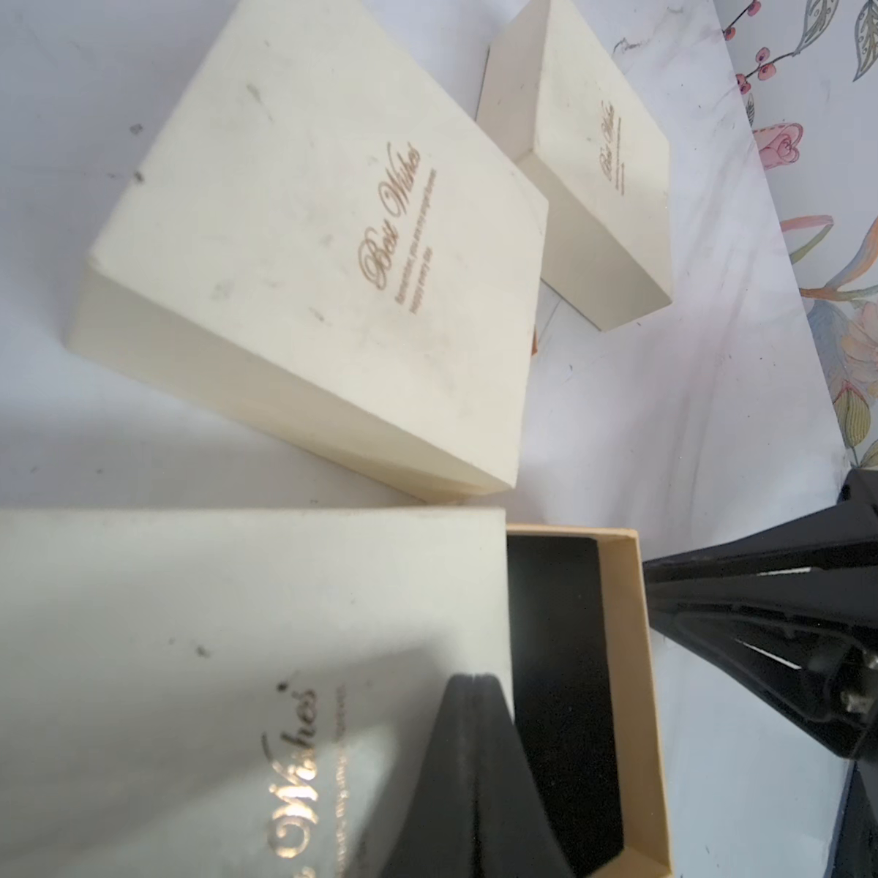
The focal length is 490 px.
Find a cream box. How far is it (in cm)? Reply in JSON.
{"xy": [315, 257], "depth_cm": 9.5}
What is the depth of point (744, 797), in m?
0.24
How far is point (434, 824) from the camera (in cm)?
6.2
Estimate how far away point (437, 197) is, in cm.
12.1
